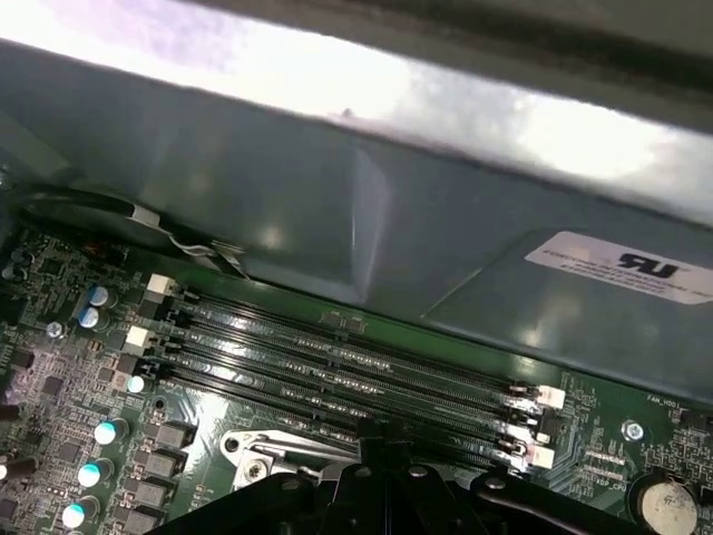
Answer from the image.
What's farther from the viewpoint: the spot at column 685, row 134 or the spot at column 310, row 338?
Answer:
the spot at column 310, row 338
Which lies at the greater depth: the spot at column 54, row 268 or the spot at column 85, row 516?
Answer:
the spot at column 54, row 268
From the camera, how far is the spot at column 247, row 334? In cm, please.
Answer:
17.6cm
